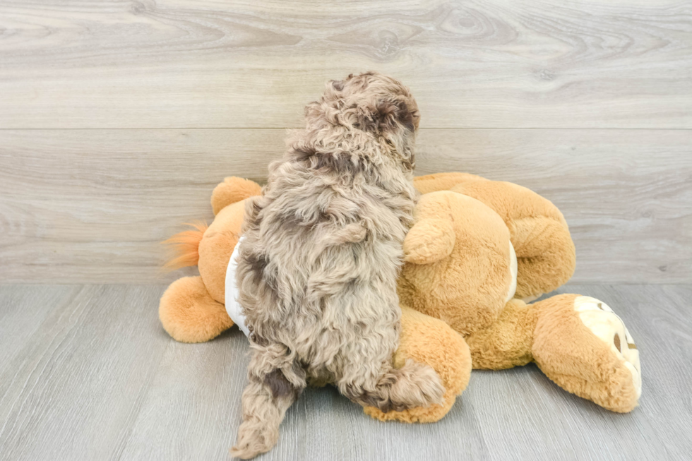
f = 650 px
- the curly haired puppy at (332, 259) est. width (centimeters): 14.6
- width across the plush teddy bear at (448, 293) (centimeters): 24.8
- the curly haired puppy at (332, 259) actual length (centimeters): 36.1
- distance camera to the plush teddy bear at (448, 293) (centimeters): 64.0
